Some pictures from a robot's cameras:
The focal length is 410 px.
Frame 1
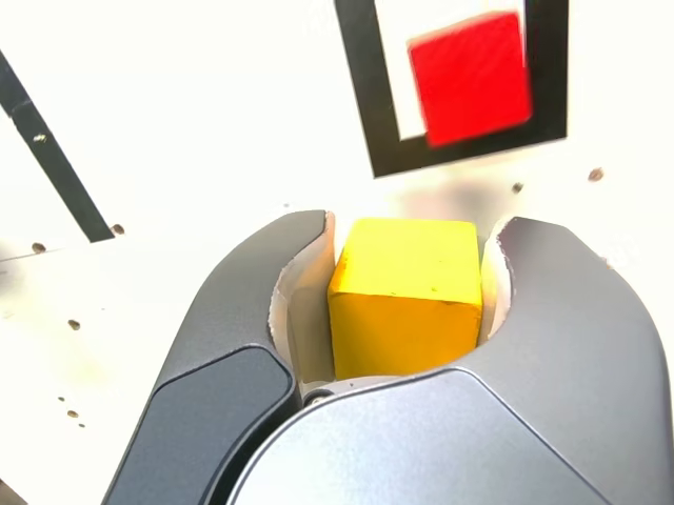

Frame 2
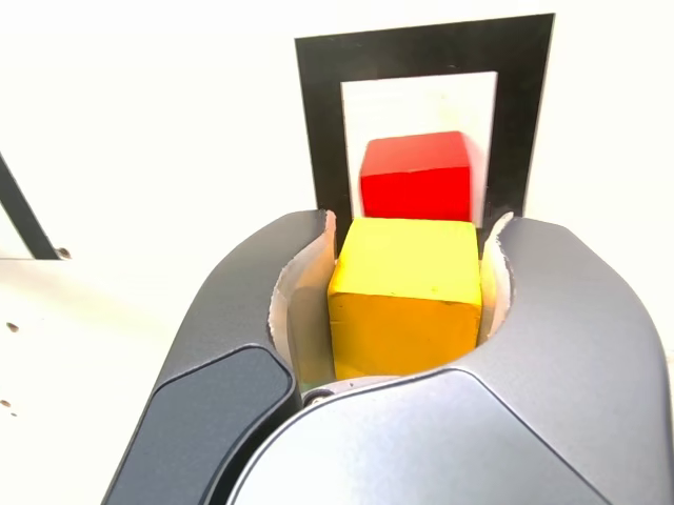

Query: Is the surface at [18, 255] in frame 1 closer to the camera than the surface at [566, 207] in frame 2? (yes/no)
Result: No
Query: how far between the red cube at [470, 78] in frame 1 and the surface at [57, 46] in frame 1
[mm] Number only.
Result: 201
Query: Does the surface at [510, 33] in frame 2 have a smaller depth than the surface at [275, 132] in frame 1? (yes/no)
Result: Yes
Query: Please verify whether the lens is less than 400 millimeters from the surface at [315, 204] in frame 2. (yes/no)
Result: Yes
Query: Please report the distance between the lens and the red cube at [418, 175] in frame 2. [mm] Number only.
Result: 145
